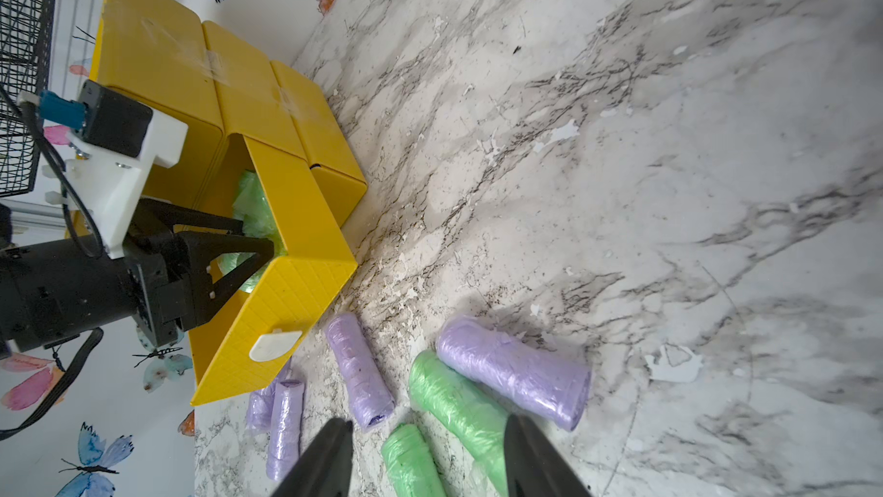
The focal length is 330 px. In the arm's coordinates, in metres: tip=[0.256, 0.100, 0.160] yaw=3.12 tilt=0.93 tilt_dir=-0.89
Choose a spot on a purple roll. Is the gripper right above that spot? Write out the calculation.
Purple roll: pixel (538, 379)
Going straight down, the gripper lands at: (564, 382)
Gap right in the picture ≈ -0.014 m
Gap up in the picture ≈ 0.001 m
Picture right, in the arm's axes = (cos(yaw), sin(yaw)) = (cos(3.12), sin(3.12)) = (-1.000, 0.022)
Picture up, in the arm's axes = (-sin(yaw), cos(yaw)) = (-0.022, -1.000)
Move = gap right × picture right + gap up × picture up = -0.014 × (-1.000, 0.022) + 0.001 × (-0.022, -1.000) = (0.014, -0.001) m
Target = tip + move = (0.256, 0.100) + (0.014, -0.001) = (0.270, 0.099) m
Length of the move = √(0.014² + (-0.001)²) = 0.014 m
Lined up (within 0.02 m)? 0.014 < 0.02, so yes
